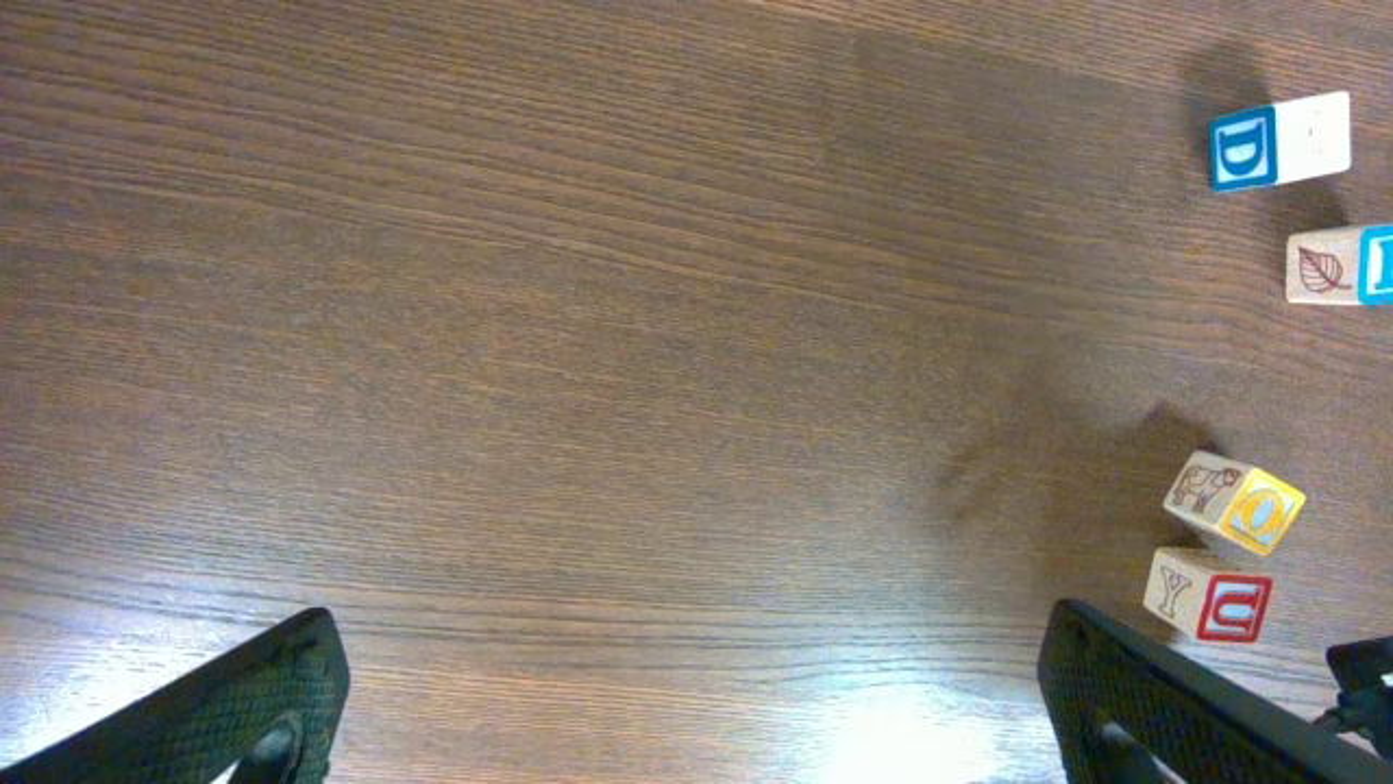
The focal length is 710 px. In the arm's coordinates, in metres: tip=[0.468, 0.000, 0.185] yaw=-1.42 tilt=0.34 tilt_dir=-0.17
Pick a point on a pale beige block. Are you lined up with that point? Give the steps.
Pale beige block: at (1322, 251)
Going straight down, the gripper lands at: (642, 414)
Error right in the picture ≈ 0.280 m
Error up in the picture ≈ 0.069 m
Picture right, in the arm's axes = (cos(yaw), sin(yaw)) = (cos(-1.42), sin(-1.42)) = (0.150, -0.989)
Picture up, in the arm's axes = (-sin(yaw), cos(yaw)) = (0.989, 0.150)
Move = error right · picture right + error up · picture up = 0.280 · (0.150, -0.989) + 0.069 · (0.989, 0.150) = (0.110, -0.267) m
Target = tip + move = (0.468, 0.000) + (0.110, -0.267) = (0.578, -0.267) m
Length of the move = √(0.110² + (-0.267)²) = 0.289 m
Lined up (within 0.02 m)? 0.289 ≥ 0.02, so no
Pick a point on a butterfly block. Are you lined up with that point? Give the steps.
Butterfly block: at (1230, 499)
Going straight down, the gripper lands at: (642, 414)
Error right in the picture ≈ 0.241 m
Error up in the picture ≈ -0.034 m
Picture right, in the arm's axes = (cos(yaw), sin(yaw)) = (cos(-1.42), sin(-1.42)) = (0.150, -0.989)
Picture up, in the arm's axes = (-sin(yaw), cos(yaw)) = (0.989, 0.150)
Move = error right · picture right + error up · picture up = 0.241 · (0.150, -0.989) + (-0.034) · (0.989, 0.150) = (0.003, -0.243) m
Target = tip + move = (0.468, 0.000) + (0.003, -0.243) = (0.471, -0.243) m
Length of the move = √(0.003² + (-0.243)²) = 0.243 m
Lined up (within 0.02 m)? 0.243 ≥ 0.02, so no
